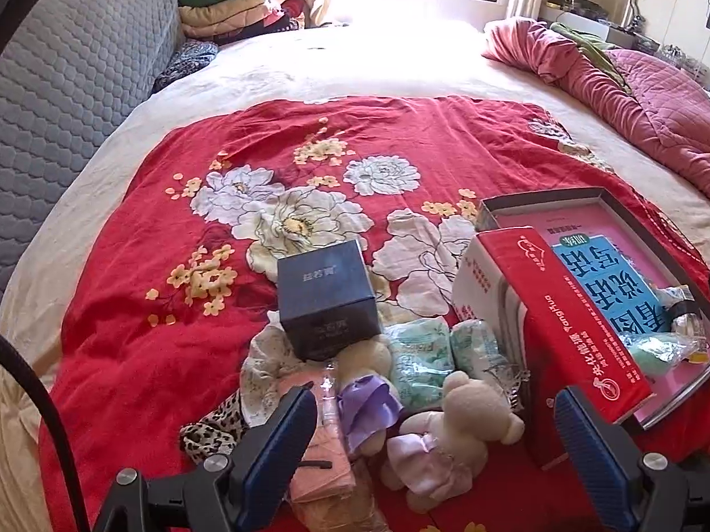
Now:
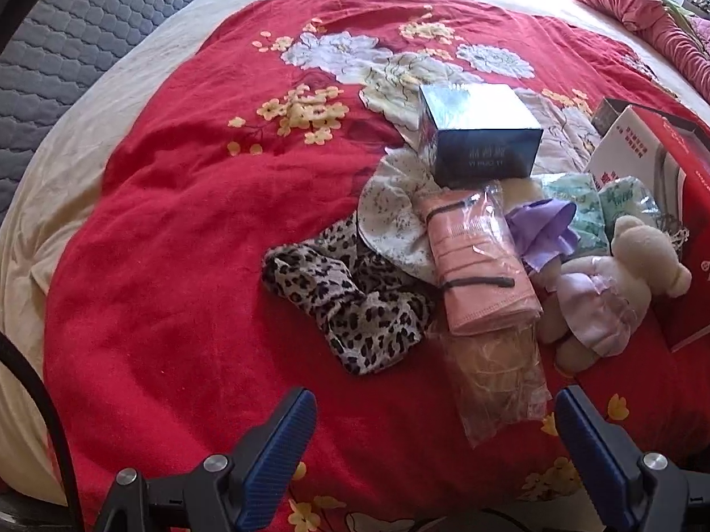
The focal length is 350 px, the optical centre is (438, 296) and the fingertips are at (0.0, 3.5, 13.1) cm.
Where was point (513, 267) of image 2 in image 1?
[332, 450]
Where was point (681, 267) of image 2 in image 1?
[512, 417]
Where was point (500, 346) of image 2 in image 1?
[332, 508]
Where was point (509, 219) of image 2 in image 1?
[341, 397]
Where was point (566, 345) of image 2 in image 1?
[410, 491]
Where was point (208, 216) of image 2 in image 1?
[138, 393]
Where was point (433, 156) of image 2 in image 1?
[287, 337]
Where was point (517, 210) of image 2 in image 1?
[349, 386]
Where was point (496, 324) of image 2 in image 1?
[323, 495]
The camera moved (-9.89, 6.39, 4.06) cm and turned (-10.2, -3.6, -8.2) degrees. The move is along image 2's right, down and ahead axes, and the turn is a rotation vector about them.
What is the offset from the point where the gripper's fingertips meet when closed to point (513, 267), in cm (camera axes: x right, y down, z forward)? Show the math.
In image 1: (332, 450)
Lens distortion: too large to triangulate
Depth: about 16.8 cm
Right of the camera = (x - centre x) * depth / focal length = (513 - 438) * 16.8 / 350 = 3.6 cm
Down from the camera = (y - centre y) * depth / focal length = (267 - 296) * 16.8 / 350 = -1.4 cm
Offset = (right, down, depth) - fingertips = (3.6, -1.4, 16.8) - (0.0, 3.5, 13.1) = (3.6, -4.9, 3.7) cm
Between the fingers? no
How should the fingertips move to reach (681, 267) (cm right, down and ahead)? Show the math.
In image 1: (512, 417)
Lens distortion: too large to triangulate
Depth: about 17.8 cm
Right of the camera: about 15.1 cm
Down from the camera: about -1.8 cm
Offset = (right, down, depth) - fingertips = (15.1, -1.8, 17.8) - (0.0, 3.5, 13.1) = (15.1, -5.3, 4.7) cm
Between the fingers? no
